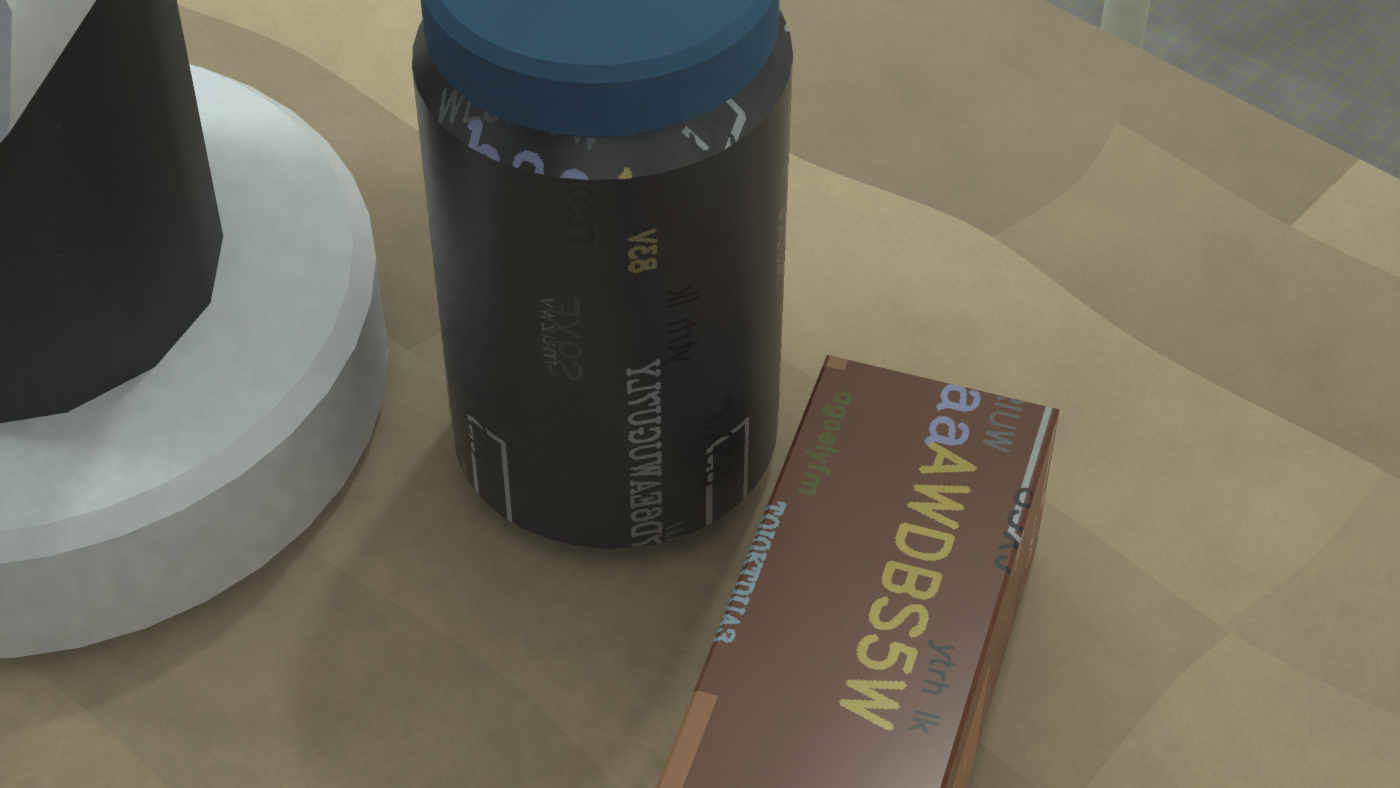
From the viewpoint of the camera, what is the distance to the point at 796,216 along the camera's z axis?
1.737 ft

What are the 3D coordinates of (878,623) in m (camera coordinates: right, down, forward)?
(0.030, 0.038, 0.403)

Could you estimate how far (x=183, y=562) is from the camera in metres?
0.443

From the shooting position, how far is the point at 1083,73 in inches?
22.12

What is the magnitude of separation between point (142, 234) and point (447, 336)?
0.057 meters

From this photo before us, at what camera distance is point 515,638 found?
45.3cm

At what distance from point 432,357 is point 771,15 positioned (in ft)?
0.451

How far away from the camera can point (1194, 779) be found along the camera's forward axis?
0.432 meters

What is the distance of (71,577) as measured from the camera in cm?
43.2

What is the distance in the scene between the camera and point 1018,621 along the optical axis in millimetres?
456

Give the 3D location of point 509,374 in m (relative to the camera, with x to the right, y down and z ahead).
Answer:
(-0.034, -0.003, 0.431)

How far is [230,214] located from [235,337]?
3.4cm

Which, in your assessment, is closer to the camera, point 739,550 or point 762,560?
point 762,560

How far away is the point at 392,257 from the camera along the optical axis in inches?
20.49

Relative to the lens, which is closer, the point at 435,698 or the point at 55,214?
the point at 55,214

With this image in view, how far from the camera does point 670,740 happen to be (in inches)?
17.23

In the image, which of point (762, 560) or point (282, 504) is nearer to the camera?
point (762, 560)

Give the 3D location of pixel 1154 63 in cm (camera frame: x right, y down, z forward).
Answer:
(10.6, -7.7, 56.4)

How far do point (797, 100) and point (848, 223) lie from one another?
42mm

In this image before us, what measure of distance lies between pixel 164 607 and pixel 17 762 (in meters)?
0.038

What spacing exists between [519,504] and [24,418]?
92 mm
